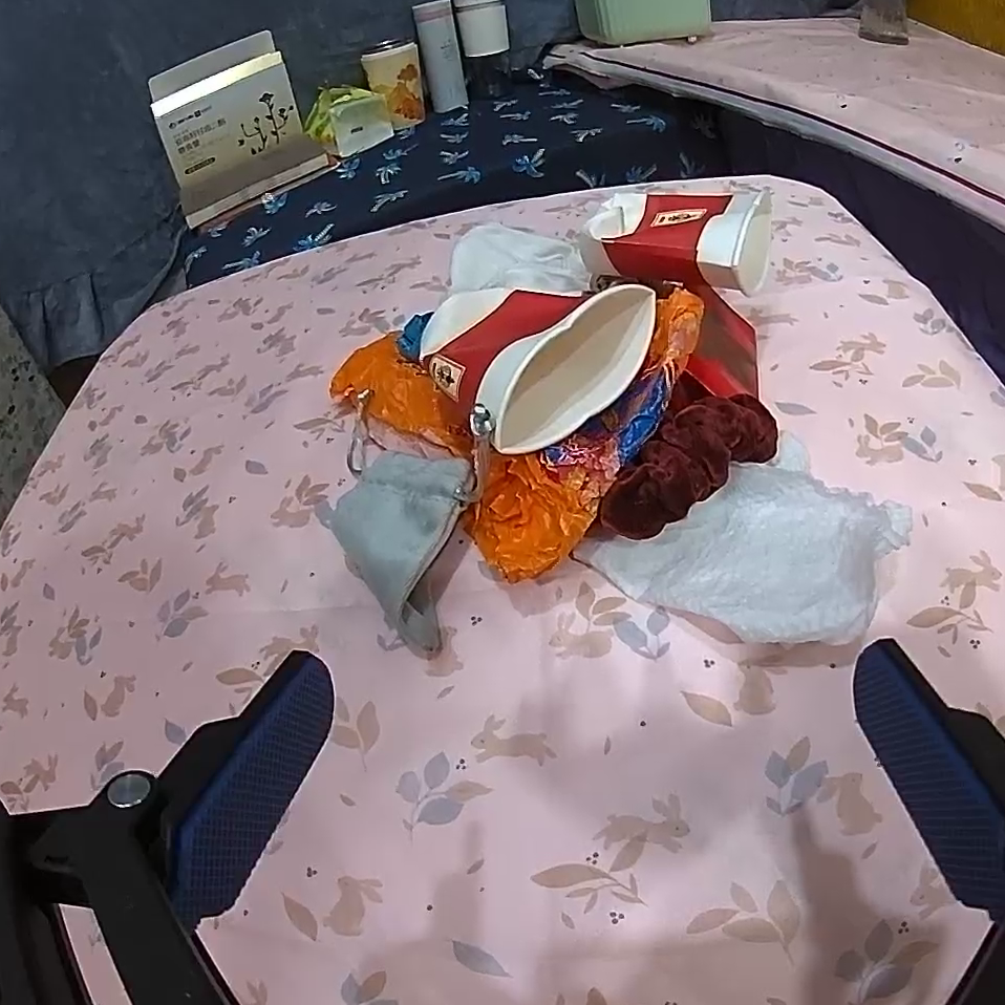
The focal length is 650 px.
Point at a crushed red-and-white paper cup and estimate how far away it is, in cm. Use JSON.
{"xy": [553, 367], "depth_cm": 23.5}
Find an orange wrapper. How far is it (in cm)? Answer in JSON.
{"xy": [530, 514], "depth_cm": 24.5}
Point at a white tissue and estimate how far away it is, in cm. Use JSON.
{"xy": [753, 560], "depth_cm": 23.0}
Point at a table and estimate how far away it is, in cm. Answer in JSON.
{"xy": [587, 883], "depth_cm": 17.5}
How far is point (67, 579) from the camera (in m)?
0.29
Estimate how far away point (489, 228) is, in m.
0.38
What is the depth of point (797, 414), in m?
0.31
